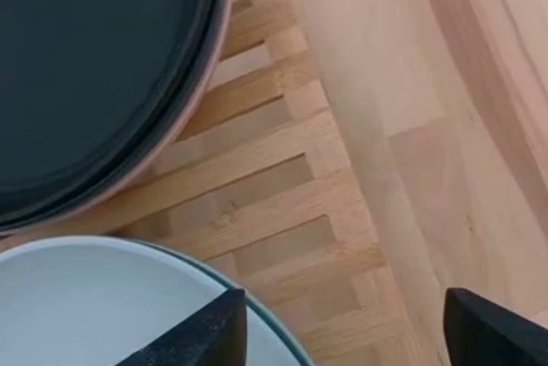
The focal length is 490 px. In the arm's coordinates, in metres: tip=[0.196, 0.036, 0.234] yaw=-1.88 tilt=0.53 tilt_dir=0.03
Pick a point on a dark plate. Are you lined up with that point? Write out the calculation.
Dark plate: pixel (73, 24)
Spot straight below the gripper: (373, 301)
Gap right in the image ~ -0.118 m
Gap up in the image ~ 0.110 m
Image right, in the arm's axes = (cos(yaw), sin(yaw)) = (cos(-1.88), sin(-1.88)) = (-0.304, -0.953)
Image up, in the arm's axes = (-sin(yaw), cos(yaw)) = (0.953, -0.304)
Move = gap right * image right + gap up * image up = -0.118 * (-0.304, -0.953) + 0.110 * (0.953, -0.304) = (0.141, 0.079) m
Target = tip + move = (0.196, 0.036) + (0.141, 0.079) = (0.337, 0.115) m
Distance to move = sqrt(0.141**2 + 0.079**2) = 0.162 m
Lined up (within 0.02 m)? 0.162 >= 0.02, so no
